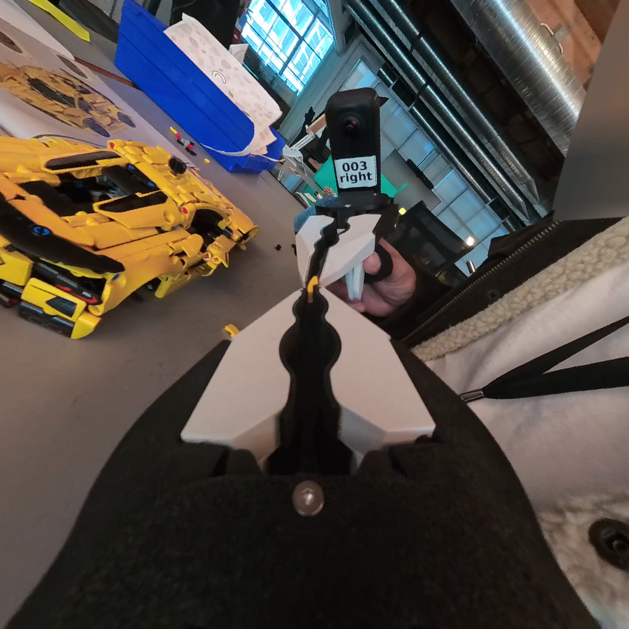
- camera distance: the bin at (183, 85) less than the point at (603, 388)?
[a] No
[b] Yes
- [a] No
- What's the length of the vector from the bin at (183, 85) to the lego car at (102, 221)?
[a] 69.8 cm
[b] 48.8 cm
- [b] 48.8 cm
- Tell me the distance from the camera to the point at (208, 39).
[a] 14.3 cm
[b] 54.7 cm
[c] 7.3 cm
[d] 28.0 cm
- [b] 54.7 cm
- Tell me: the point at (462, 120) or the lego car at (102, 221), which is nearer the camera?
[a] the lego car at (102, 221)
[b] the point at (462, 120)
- [a] the lego car at (102, 221)
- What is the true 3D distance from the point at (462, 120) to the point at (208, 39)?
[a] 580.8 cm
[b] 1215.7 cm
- [a] 580.8 cm
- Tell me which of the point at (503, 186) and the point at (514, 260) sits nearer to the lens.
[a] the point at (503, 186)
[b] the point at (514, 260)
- [b] the point at (514, 260)
